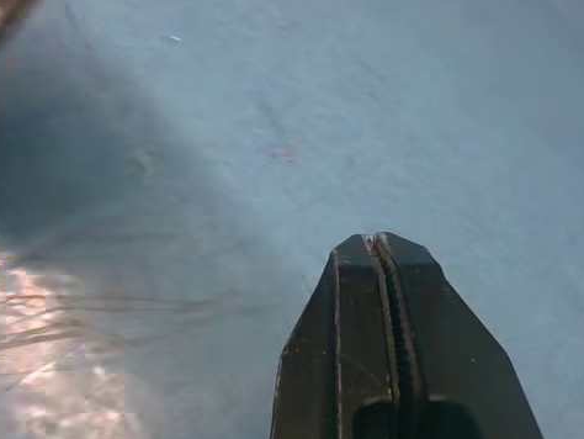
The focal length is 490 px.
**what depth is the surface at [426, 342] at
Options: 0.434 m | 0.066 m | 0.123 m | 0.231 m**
0.066 m

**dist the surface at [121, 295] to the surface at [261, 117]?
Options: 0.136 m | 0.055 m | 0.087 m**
0.087 m

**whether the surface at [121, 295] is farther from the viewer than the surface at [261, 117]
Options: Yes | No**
No

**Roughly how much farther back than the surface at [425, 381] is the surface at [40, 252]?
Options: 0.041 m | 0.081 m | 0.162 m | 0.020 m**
0.081 m

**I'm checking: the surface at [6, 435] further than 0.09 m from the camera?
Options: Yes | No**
Yes

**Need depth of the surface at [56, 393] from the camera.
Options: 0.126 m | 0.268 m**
0.126 m

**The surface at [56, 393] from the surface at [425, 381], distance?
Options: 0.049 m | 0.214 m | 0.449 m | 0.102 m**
0.102 m

